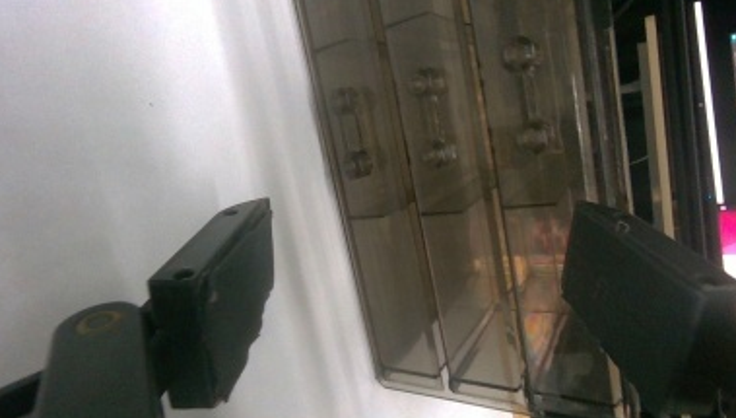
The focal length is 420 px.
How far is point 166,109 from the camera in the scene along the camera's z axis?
125 millimetres

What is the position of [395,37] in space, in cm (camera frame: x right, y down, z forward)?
(1.0, -6.2, 15.2)

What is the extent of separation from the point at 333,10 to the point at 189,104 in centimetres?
6.8

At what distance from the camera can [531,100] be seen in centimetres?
13.2

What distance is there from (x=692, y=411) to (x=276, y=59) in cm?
15.8

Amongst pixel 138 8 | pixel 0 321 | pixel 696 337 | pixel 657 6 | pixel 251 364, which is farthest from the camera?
pixel 657 6

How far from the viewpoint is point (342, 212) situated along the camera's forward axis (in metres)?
0.18

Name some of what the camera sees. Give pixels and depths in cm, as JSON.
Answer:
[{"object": "drawer fronts", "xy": [432, 164], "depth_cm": 15.7}]

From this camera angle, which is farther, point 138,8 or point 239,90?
point 239,90

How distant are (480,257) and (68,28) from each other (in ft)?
0.47

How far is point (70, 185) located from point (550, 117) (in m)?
0.14

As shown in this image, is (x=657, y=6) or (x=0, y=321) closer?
(x=0, y=321)

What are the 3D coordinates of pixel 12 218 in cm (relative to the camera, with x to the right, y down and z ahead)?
(-7.9, 0.2, 9.5)

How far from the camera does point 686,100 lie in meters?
0.86

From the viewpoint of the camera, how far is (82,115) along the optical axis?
0.11 metres

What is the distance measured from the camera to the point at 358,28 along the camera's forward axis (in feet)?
0.52

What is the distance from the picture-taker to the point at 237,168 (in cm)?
14.5

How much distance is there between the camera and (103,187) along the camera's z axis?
0.362ft
